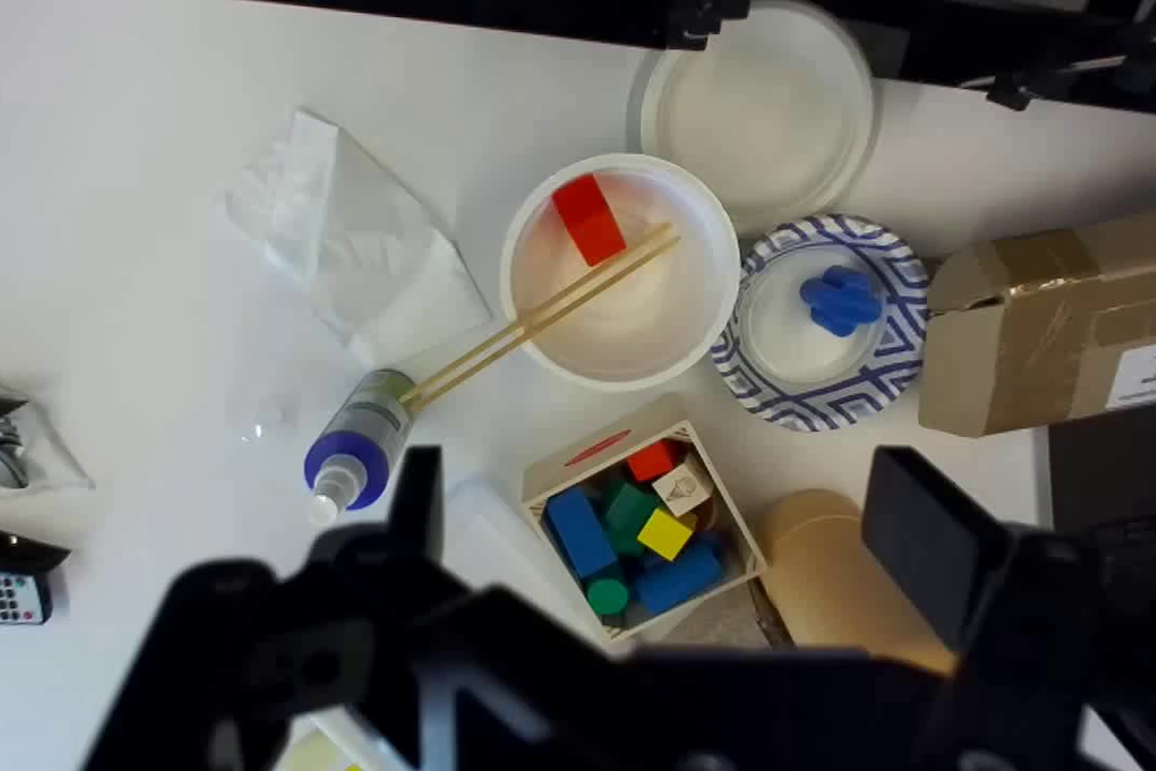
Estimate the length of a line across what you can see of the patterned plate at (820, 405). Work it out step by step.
Actual size ≈ 15.0 cm
Edges: (790, 428), (866, 219)
Size in the image = √((866 − 790)² + (428 − 219)²) = 222 px
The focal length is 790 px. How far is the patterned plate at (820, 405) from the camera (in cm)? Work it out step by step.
Distance = focal length × actual size / size in the image = 790 × 15.0 / 222 = 53.4 cm
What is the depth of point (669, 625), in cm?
62.3
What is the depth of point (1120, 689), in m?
0.11
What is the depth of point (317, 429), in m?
0.61
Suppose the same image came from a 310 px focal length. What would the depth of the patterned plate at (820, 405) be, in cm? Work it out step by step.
Distance = focal length × actual size / size in the image = 310 × 15.0 / 222 = 20.9 cm
